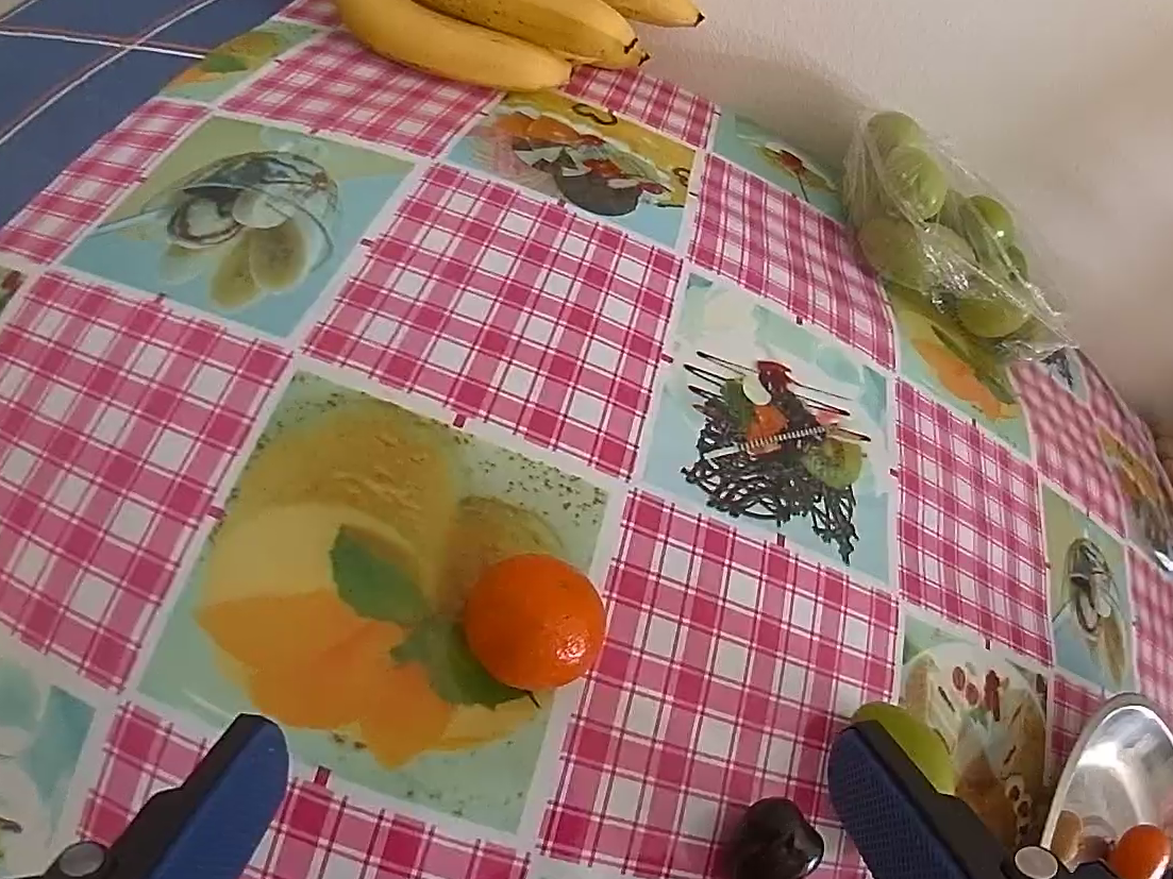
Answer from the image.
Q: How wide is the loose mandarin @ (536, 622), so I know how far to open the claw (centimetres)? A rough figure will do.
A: about 4 cm
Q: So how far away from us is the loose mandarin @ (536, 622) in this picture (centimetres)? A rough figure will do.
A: about 16 cm
